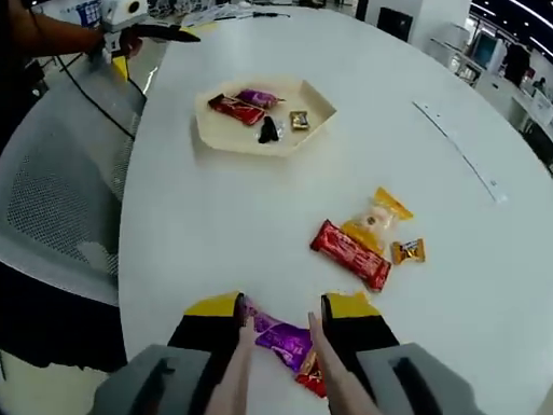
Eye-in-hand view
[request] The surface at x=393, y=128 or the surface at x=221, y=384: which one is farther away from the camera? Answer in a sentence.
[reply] Ranking the surface at x=393, y=128 and the surface at x=221, y=384 by depth, the farther comes out as the surface at x=393, y=128.
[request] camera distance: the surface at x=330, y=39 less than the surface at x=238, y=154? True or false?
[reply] false
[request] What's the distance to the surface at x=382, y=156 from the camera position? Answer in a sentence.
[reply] The range from the camera to the surface at x=382, y=156 is 30.3 cm.
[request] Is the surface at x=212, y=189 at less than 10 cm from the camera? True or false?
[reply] false
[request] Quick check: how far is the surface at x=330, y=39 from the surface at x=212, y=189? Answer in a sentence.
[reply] The estimated distance from the surface at x=212, y=189 to the surface at x=330, y=39 is 77.6 cm.
